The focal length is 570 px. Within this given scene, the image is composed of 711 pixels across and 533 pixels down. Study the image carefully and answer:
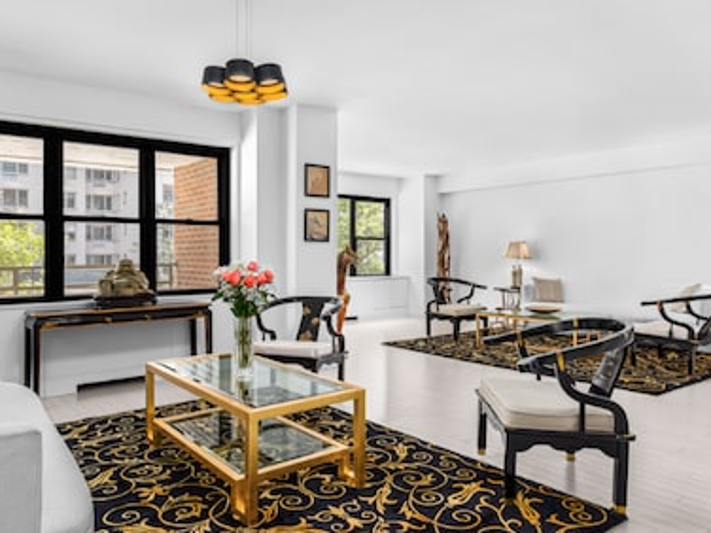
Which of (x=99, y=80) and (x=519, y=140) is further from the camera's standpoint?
(x=519, y=140)

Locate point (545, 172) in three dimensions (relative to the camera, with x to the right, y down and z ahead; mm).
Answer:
(2880, -1438, 8786)

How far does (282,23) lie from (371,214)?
7.04 metres

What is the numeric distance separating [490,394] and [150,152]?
3.93 metres

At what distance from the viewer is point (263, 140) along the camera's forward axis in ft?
18.4

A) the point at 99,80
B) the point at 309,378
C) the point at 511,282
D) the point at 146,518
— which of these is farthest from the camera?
the point at 511,282

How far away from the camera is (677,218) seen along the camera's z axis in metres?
7.48

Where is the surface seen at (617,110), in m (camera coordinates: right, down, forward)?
(2.61, -1.57, 5.78)

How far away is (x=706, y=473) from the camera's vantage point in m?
3.18

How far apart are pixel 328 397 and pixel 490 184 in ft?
24.1

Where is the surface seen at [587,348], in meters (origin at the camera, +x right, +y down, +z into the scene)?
(1.06, 0.37, 2.68)

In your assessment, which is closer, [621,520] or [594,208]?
[621,520]

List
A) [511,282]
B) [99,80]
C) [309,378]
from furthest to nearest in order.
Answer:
1. [511,282]
2. [99,80]
3. [309,378]

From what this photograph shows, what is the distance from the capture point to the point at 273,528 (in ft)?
8.02

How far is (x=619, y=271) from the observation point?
811 cm

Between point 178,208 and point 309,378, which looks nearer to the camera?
point 309,378

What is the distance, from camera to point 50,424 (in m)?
2.53

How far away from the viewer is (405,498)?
276 cm

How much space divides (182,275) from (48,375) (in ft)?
4.92

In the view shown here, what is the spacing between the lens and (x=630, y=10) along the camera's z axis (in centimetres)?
344

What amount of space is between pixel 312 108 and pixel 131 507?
4.08m

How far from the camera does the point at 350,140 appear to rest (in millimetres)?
7265

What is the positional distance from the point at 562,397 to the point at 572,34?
2403 mm
